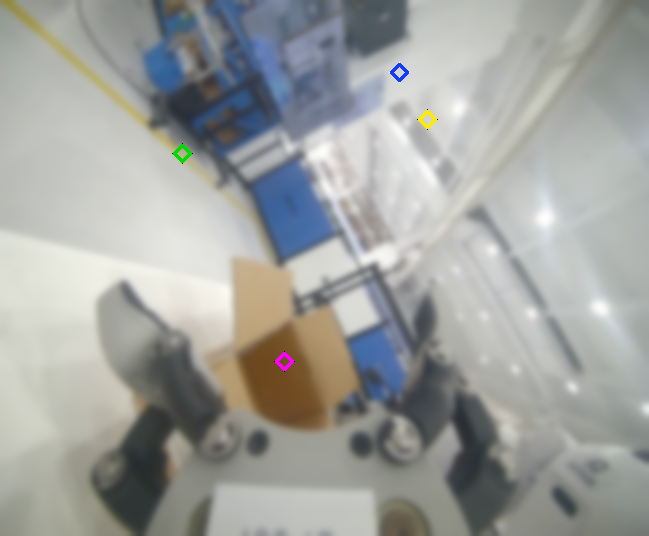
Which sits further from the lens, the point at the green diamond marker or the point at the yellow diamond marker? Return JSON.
{"result": "point at the yellow diamond marker"}
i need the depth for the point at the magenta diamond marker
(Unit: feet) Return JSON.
{"result_ft": 1.9}
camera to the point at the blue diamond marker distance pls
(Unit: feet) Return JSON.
{"result_ft": 10.2}
